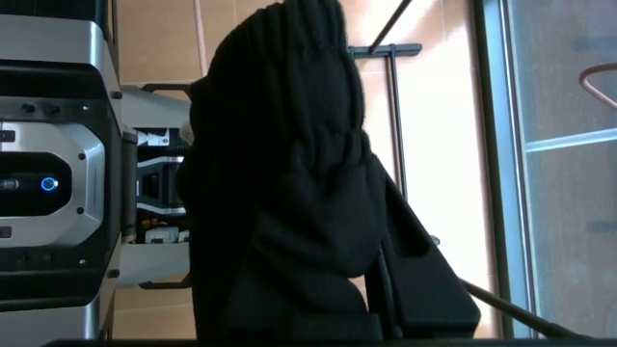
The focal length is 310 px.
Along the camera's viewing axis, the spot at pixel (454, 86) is 115 cm out.
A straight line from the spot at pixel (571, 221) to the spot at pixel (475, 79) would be 60 cm long.
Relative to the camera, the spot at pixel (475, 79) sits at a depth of 115 cm.
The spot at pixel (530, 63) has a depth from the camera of 112 cm.
